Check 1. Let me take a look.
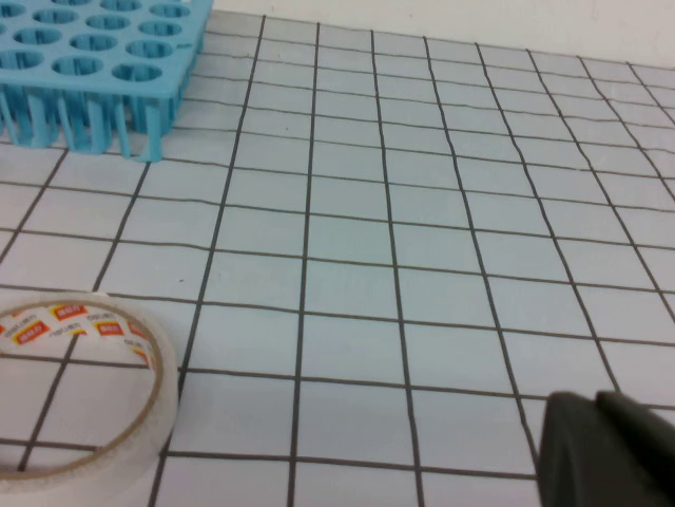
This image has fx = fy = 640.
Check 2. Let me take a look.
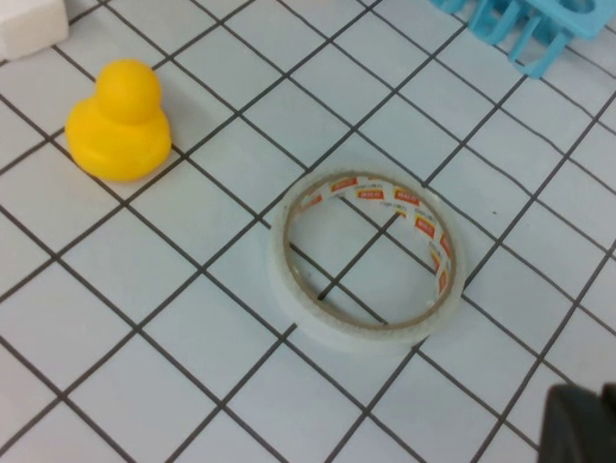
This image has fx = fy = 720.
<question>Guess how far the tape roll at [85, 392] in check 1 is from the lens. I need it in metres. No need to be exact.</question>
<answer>0.26 meters</answer>
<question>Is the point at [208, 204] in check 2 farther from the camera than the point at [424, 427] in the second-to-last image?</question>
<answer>Yes</answer>
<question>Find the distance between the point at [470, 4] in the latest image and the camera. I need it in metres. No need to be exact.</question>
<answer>0.45 meters</answer>
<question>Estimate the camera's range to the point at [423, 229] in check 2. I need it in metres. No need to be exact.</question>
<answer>0.36 meters</answer>
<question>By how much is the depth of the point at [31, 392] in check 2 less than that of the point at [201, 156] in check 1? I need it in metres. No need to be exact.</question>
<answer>0.11 meters</answer>
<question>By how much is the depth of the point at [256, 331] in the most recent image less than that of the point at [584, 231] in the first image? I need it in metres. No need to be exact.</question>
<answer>0.07 meters</answer>
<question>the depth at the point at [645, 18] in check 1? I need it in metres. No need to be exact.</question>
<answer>0.59 meters</answer>
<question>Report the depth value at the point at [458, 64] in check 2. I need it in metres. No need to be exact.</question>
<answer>0.43 meters</answer>
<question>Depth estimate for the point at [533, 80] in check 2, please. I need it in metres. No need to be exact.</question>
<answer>0.44 meters</answer>
